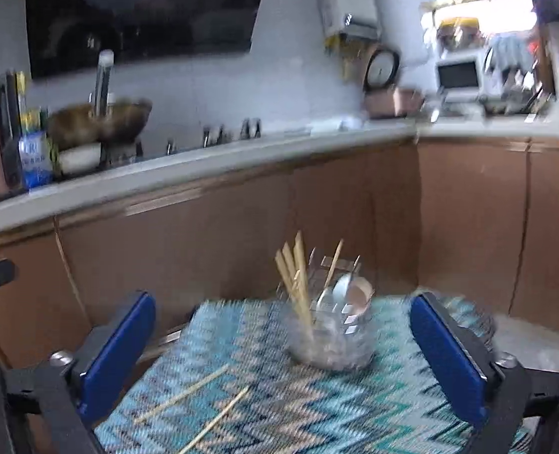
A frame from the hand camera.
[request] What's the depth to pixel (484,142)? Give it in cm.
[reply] 84.2 cm
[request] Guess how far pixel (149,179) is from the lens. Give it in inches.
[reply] 22.5 in
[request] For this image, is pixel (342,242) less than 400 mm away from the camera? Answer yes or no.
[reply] no
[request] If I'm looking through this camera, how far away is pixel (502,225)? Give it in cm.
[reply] 86.8 cm
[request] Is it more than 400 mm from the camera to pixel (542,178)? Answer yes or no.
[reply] yes
